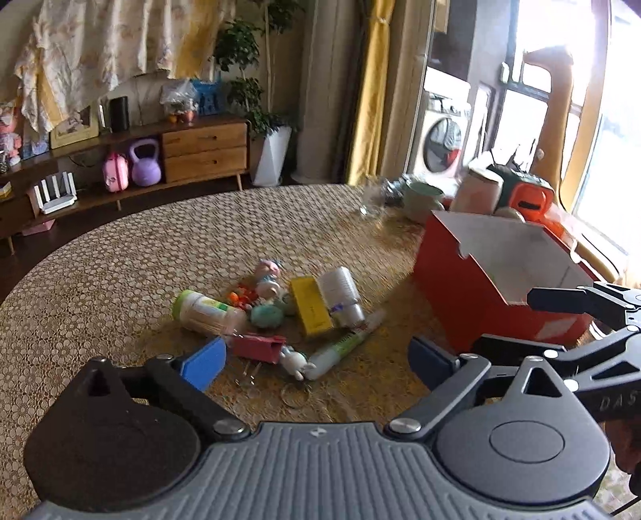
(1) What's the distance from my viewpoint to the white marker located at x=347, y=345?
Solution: 12.7 inches.
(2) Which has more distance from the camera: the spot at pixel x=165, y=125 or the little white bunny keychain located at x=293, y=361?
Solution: The spot at pixel x=165, y=125.
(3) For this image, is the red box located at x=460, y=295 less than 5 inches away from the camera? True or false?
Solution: False.
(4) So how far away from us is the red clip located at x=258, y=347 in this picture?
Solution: 11.6 inches.
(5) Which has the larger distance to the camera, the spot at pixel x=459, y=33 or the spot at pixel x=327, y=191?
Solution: The spot at pixel x=459, y=33.
